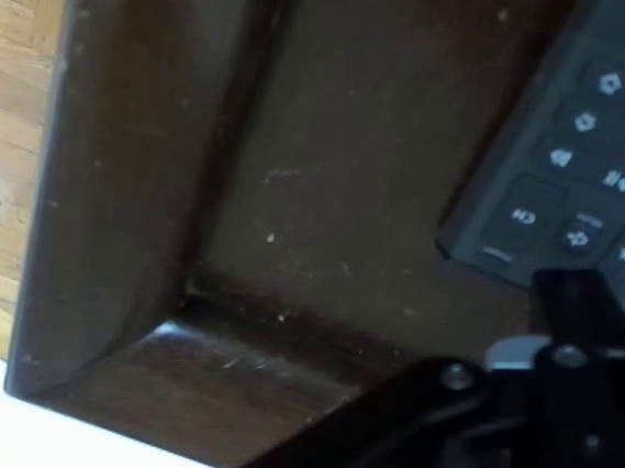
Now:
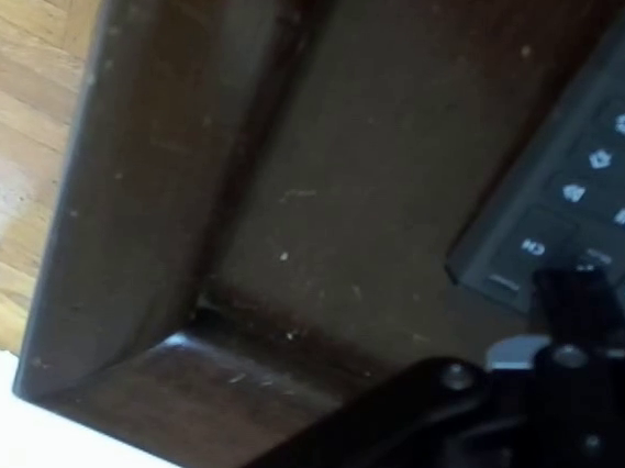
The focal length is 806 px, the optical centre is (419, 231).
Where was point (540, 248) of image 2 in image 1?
[531, 217]
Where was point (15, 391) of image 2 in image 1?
[7, 389]
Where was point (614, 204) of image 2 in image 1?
[602, 167]
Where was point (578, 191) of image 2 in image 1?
[565, 156]
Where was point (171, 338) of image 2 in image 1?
[162, 327]
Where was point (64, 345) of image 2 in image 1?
[53, 340]
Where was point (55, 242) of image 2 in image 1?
[37, 235]
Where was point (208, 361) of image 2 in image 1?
[200, 348]
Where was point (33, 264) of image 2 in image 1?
[16, 267]
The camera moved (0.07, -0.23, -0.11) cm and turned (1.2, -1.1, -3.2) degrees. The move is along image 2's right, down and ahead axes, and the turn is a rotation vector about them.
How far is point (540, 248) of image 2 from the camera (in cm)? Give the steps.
Match in image 1: (531, 217)
Lens distortion: small
Without the rotation = (531, 217) rotated by (-1.2, 1.1, 3.2) degrees = (547, 241)
Disparity in x = 547 - 540 = 7 px, too small to triangulate
Depth by eye: about 16.5 cm
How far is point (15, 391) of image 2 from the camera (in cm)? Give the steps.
Match in image 1: (7, 389)
Lens distortion: small
Without the rotation = (7, 389) rotated by (-1.2, 1.1, 3.2) degrees = (16, 382)
Disparity in y = 382 - 391 = -9 px, too small to triangulate
Depth by eye: about 20.8 cm
